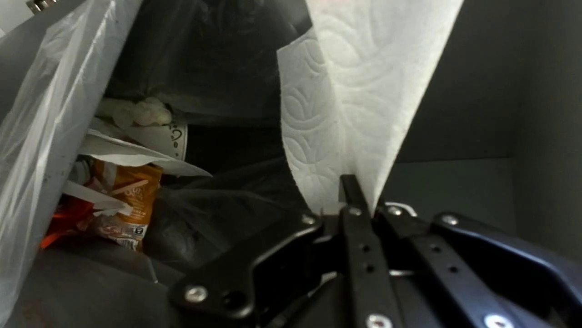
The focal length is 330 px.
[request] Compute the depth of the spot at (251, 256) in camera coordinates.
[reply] Its depth is about 0.100 m.
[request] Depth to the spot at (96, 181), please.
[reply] It's about 0.384 m away.
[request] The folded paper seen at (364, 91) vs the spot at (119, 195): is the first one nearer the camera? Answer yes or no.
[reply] Yes
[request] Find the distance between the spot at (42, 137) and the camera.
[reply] The camera is 0.169 m from the spot at (42, 137).
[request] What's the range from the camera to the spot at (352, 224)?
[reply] 0.117 m.
